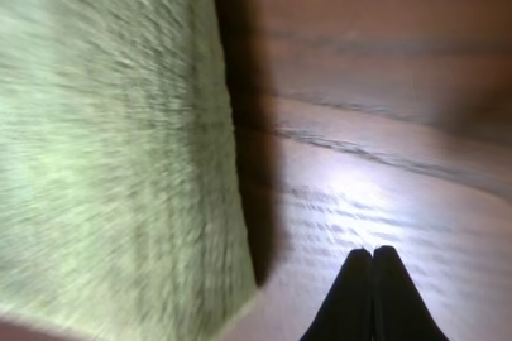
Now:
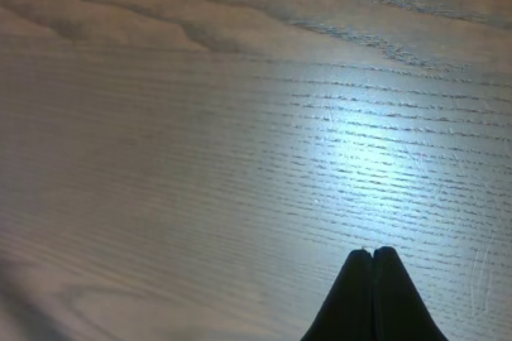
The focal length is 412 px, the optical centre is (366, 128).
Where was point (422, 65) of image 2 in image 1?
[293, 193]
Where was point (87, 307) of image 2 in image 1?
out of view
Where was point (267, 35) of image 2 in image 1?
hidden
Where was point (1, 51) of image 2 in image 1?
out of view
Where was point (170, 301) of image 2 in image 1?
out of view
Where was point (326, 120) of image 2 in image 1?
hidden
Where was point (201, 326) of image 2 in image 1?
out of view
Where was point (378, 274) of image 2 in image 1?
on the gripper
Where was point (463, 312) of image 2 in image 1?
out of view
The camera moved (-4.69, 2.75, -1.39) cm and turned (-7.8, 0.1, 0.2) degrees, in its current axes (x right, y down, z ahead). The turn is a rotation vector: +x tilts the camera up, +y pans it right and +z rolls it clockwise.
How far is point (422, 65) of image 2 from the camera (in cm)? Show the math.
Match in image 1: (293, 193)
Lens distortion: small
Without the rotation = (293, 193) rotated by (7.8, -0.1, -0.2) degrees = (293, 137)
Shift in x = 293 - 422 = -129 px
Pixels from centre = 293 - 366 = -73 px
Depth = (focal length * move right - pixels from centre * move ahead) / shift = (412 * (-4.69) - (-73) * (-1.39)) / (-129) = (-1932.28 - 101.47) / (-129) = -2033.75 / (-129) = 15.8 cm
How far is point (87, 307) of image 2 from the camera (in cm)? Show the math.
Match in image 1: out of view, so can't triangulate
Estimated depth ~ 31.6 cm
